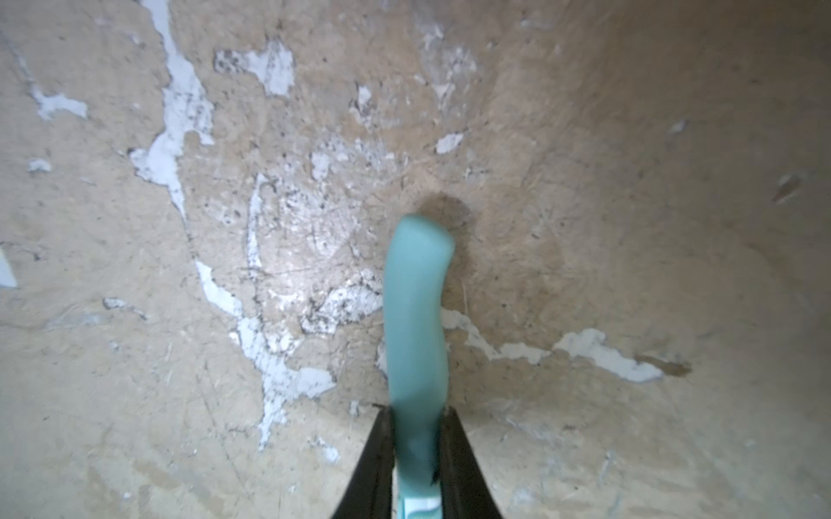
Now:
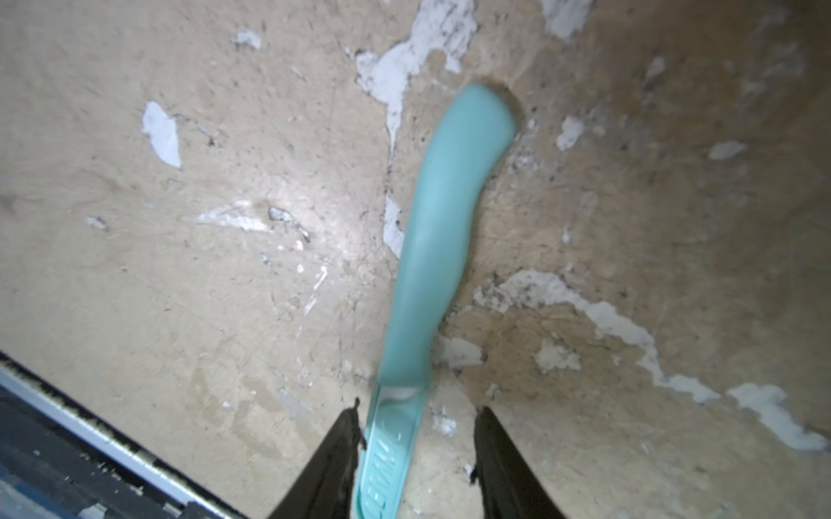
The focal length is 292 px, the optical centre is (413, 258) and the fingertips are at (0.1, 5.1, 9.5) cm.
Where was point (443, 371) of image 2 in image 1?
[305, 402]
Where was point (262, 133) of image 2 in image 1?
[76, 238]
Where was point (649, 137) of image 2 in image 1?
[383, 150]
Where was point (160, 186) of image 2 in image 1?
[6, 307]
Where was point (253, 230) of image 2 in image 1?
[97, 323]
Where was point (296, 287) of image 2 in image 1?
[150, 363]
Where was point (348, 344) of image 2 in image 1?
[213, 402]
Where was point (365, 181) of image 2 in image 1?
[173, 252]
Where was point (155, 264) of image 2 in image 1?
[22, 379]
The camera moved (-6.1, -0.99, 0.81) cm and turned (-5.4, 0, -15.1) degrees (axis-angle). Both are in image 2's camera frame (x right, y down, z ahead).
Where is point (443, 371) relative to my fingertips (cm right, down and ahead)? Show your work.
In image 1: (305, 402)
Lens distortion: small
Corrected for the turn = (305, 402) rotated by (5.4, 0, 15.1) degrees = (280, 338)
Shift in x = 280 − 443 = -163 px
Pixels from centre = 280 − 413 = -133 px
Depth = (focal length × move right − pixels from centre × move ahead) ÷ shift = (292 × (-6.1) − (-133) × 0.81) ÷ (-163) = (-1781.2 − (-107.73)) ÷ (-163) = -1673.47 ÷ (-163) = 10.3 cm
Right of the camera ≈ 1.1 cm
Down from the camera ≈ 3.7 cm
From the fingertips = (right, down, depth) − fingertips = (1.1, 3.7, 10.3) − (0.1, 5.1, 9.5) = (1.0, -1.4, 0.8) cm
If I closed now, would that point be between the fingertips? maybe
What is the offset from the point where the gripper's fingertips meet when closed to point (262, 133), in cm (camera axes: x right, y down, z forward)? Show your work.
In image 1: (76, 238)
Lens distortion: small
Corrected for the turn = (76, 238) rotated by (5.4, 0, 15.1) degrees = (88, 121)
Shift in x = 88 − 262 = -174 px
Pixels from centre = 88 − 413 = -325 px
Depth = (focal length × move right − pixels from centre × move ahead) ÷ shift = (292 × (-6.1) − (-325) × 0.81) ÷ (-174) = (-1781.2 − (-263.25)) ÷ (-174) = -1517.95 ÷ (-174) = 8.7 cm
Right of the camera ≈ -4.5 cm
Down from the camera ≈ -3.5 cm
From the fingertips = (right, down, depth) − fingertips = (-4.5, -3.5, 8.7) − (0.1, 5.1, 9.5) = (-4.6, -8.6, -0.8) cm
If I closed now, would that point be between the fingertips? no
